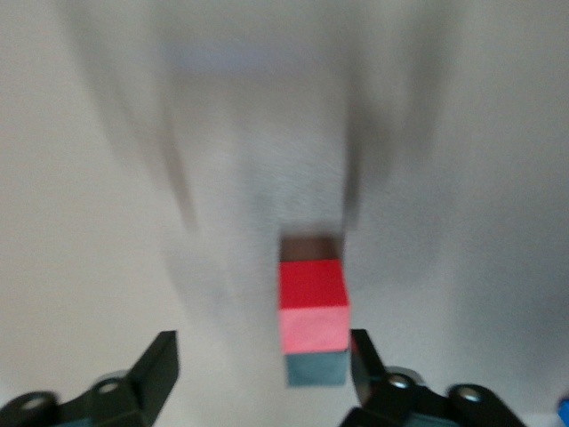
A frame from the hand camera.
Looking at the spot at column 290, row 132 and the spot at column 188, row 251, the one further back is the spot at column 188, row 251.
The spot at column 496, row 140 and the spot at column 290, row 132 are 3.4 inches apart.
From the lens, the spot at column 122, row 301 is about 8.1 inches away.
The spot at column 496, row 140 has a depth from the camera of 5.7 inches.
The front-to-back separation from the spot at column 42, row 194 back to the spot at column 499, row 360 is 2.7 inches.
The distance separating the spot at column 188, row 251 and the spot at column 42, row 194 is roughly 2.9 inches.
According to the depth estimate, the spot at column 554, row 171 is 6.0 inches from the camera.
